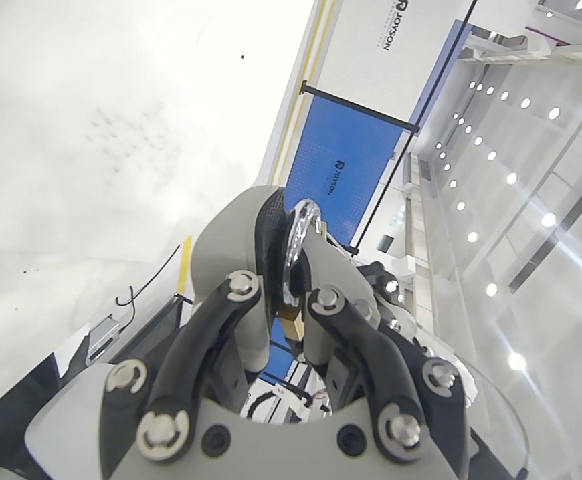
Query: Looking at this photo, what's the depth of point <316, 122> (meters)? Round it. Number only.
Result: 3.3
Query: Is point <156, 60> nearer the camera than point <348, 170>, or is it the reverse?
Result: point <156, 60>
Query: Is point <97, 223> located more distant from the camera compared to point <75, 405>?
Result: No
